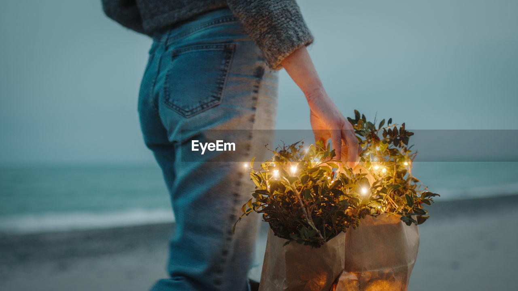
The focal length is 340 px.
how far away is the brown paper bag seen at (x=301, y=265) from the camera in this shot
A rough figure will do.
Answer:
about 550 mm
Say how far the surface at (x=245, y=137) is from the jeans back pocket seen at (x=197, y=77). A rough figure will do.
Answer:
about 163 mm
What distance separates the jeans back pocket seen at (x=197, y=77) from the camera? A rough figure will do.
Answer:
about 723 mm
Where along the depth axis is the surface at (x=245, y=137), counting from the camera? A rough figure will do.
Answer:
about 732 mm
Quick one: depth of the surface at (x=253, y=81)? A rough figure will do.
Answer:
about 738 mm
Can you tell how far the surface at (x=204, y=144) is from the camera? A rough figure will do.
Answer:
about 707 mm
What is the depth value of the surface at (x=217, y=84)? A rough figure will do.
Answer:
about 718 mm
